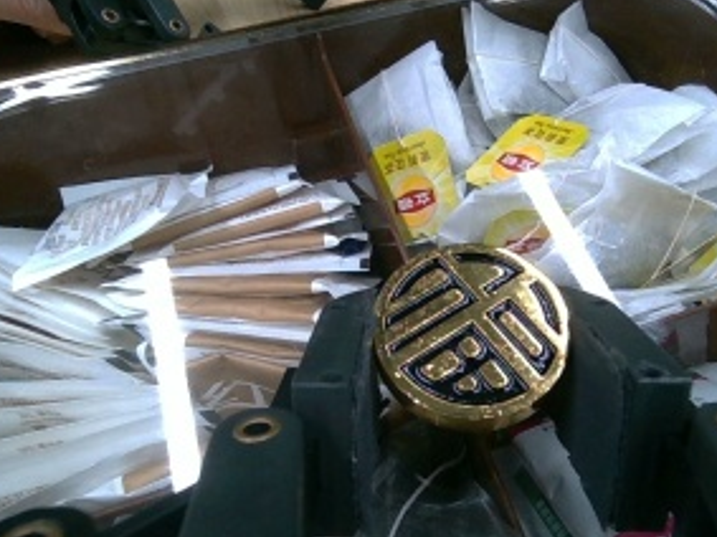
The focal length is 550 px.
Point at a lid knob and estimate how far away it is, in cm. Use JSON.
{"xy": [469, 335], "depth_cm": 8.9}
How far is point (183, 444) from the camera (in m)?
0.11
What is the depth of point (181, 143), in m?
0.19
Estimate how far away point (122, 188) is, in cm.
17.7
